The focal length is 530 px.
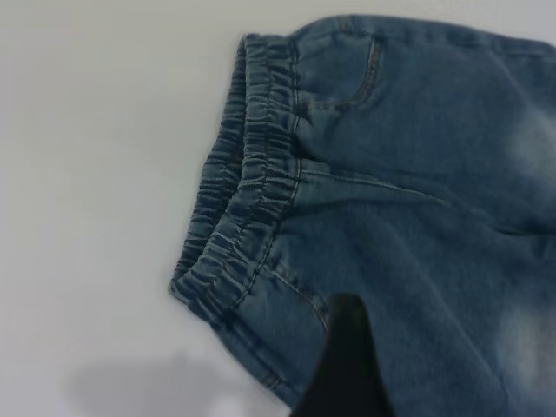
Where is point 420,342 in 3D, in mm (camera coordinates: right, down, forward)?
(100, 94, 392)

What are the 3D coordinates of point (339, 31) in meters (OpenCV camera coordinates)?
(0.049, -0.160, 0.469)

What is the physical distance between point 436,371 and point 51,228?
0.295 meters

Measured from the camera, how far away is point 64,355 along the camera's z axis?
13.98 inches

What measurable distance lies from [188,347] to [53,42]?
0.874 feet

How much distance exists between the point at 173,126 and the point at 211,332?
6.51 inches

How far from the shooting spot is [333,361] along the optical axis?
9.5 cm

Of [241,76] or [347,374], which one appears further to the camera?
[241,76]

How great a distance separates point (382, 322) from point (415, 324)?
2.4cm

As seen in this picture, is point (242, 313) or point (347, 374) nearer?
point (347, 374)

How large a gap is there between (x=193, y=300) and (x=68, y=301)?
0.279ft

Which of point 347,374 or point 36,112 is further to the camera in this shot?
point 36,112

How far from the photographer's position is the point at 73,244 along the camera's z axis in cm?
37.9

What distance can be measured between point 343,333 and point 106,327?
297 mm

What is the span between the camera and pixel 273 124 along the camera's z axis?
1.360ft

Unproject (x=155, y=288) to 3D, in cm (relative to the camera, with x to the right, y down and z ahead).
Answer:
(-9.1, 5.3, 37.8)

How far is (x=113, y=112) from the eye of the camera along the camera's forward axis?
420mm

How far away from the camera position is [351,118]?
0.441 metres

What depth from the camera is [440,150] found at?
45.4cm

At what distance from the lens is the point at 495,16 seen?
0.543 m

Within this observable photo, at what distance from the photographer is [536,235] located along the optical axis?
444 mm
